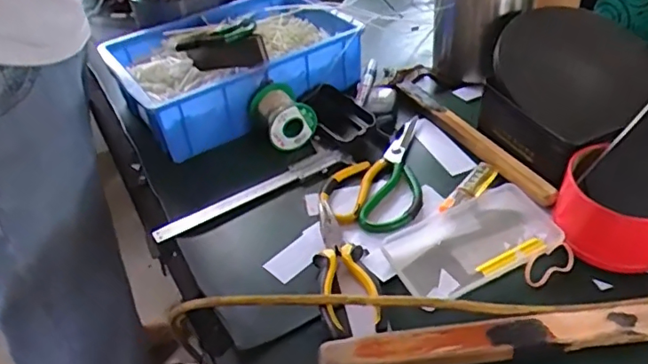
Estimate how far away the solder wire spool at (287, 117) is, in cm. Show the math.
Opposite edges: (257, 91), (307, 141)
True size across the view ≈ 8.3 cm
Apparent size = √((307 - 257)² + (141 - 91)²) = 71 px
Focal length ≈ 550 px
Depth = focal length · true size / apparent size = 550 · 8.3 / 71 = 64.3 cm
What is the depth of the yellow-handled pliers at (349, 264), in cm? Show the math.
Opposite edges: (327, 199), (344, 335)
True size across the view ≈ 12.3 cm
Apparent size = √((344 - 327)² + (335 - 199)²) = 137 px
Depth = focal length · true size / apparent size = 550 · 12.3 / 137 = 49.4 cm
